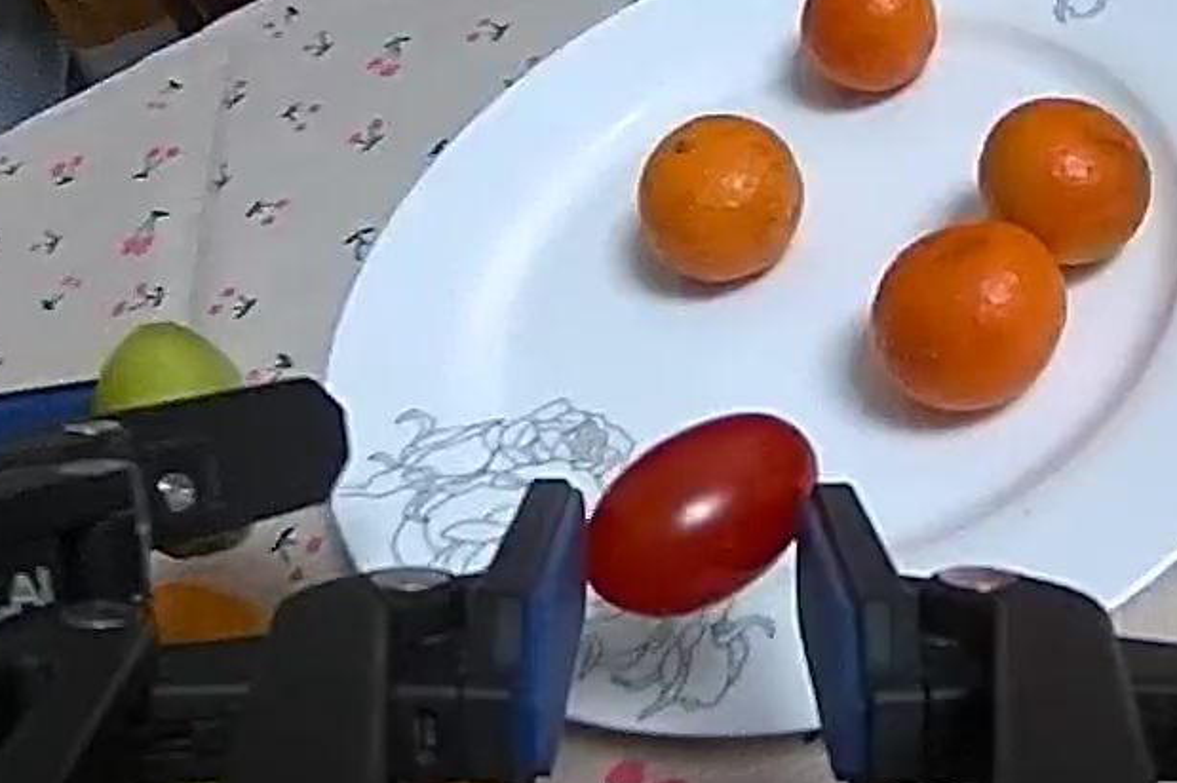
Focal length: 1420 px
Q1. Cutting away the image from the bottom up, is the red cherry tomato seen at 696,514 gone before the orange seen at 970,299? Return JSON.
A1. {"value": "yes"}

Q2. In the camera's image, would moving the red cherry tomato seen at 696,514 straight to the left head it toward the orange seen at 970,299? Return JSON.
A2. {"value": "no"}

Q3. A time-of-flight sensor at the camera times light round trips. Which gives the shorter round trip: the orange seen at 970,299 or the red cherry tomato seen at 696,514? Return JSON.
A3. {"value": "the red cherry tomato"}

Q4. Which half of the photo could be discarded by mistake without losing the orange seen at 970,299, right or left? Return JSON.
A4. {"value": "left"}

